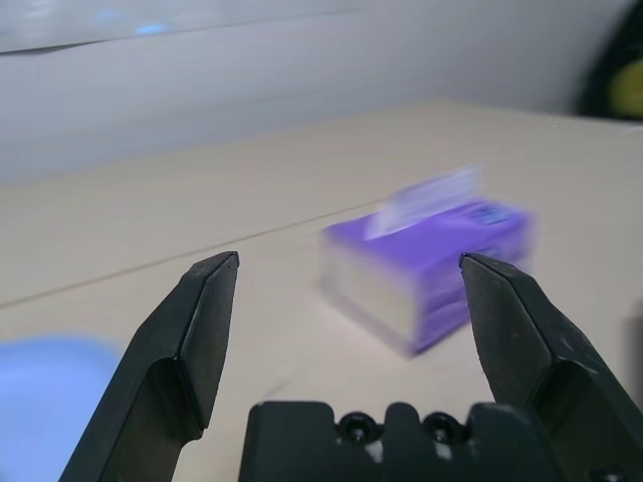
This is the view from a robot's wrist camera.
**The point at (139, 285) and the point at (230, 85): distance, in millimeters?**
~853mm

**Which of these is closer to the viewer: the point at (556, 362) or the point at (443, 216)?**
the point at (556, 362)

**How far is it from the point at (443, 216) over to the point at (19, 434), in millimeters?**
~301mm

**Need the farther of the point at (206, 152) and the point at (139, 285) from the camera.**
the point at (206, 152)

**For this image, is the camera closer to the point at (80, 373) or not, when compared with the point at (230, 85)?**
yes

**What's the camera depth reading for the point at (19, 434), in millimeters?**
~229mm

